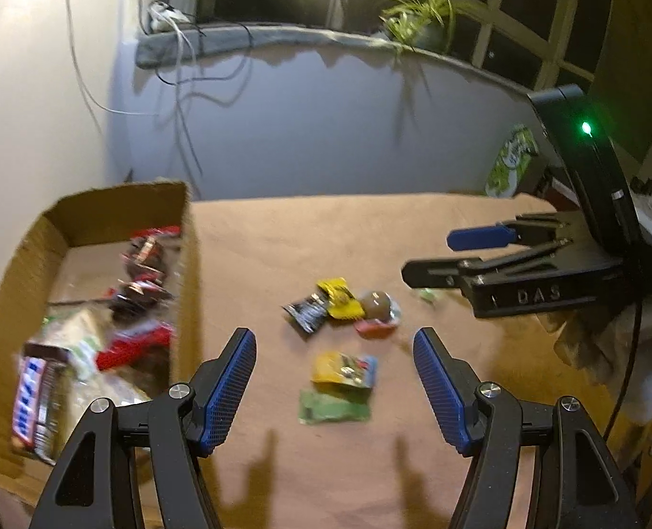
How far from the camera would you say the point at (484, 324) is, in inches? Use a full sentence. In this image, the depth of the point at (484, 324) is roughly 10 in.
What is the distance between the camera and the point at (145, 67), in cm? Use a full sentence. From the lens, the point at (145, 67) is about 43 cm away.
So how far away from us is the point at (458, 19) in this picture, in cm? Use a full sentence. From the lens, the point at (458, 19) is about 107 cm away.
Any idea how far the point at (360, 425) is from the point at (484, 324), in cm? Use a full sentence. The distance from the point at (360, 425) to the point at (484, 324) is 15 cm.
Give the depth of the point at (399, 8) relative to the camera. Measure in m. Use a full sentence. The range from the camera to the point at (399, 8) is 0.52 m.
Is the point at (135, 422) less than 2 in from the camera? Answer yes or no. No
